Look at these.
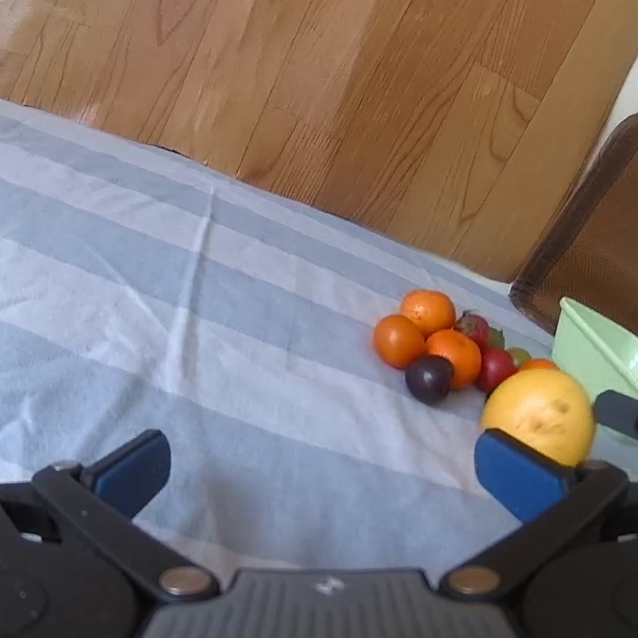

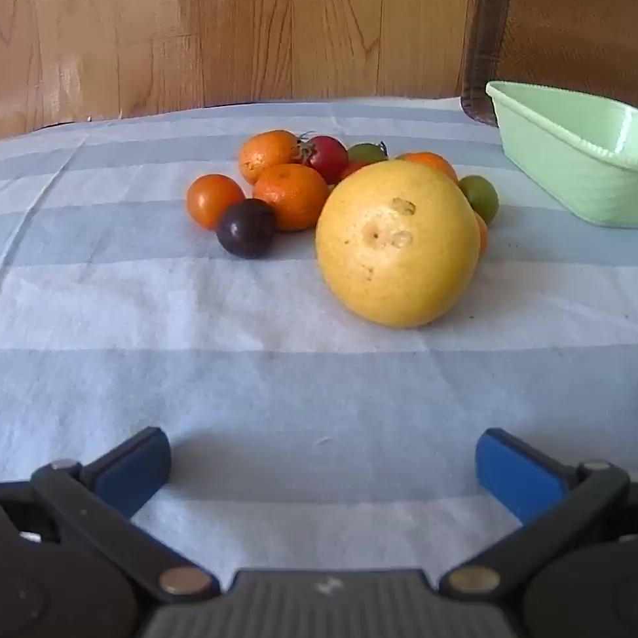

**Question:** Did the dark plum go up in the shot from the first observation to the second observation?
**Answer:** Yes

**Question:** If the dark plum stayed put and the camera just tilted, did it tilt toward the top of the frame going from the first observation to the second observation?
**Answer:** No

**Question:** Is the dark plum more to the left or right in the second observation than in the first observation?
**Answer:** Left

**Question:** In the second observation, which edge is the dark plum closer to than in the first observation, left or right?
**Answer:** Left

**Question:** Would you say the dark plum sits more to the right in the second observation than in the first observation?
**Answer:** No

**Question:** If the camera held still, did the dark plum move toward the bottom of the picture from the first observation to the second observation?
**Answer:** No

